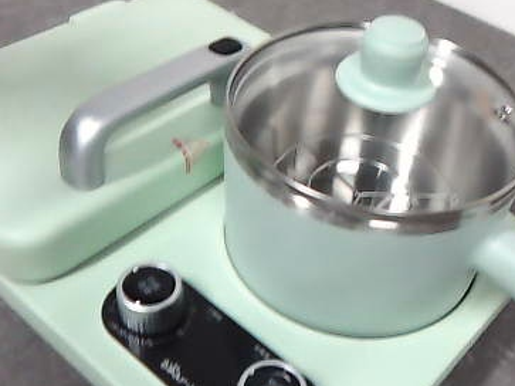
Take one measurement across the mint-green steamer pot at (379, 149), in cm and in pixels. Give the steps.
Physical size ~ 15.3 cm
Edges: (425, 325), (461, 49)
Apparent size = sqrt((461 - 425)**2 + (325 - 49)**2) = 278 px
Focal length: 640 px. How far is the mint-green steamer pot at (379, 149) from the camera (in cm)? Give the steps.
Depth = focal length * physical size / apparent size = 640 * 15.3 / 278 = 35.2 cm
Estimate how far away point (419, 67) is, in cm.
30.1
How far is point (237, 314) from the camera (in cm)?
34.7
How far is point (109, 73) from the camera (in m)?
0.425
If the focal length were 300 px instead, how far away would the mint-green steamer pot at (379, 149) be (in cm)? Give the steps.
Depth = focal length * physical size / apparent size = 300 * 15.3 / 278 = 16.5 cm
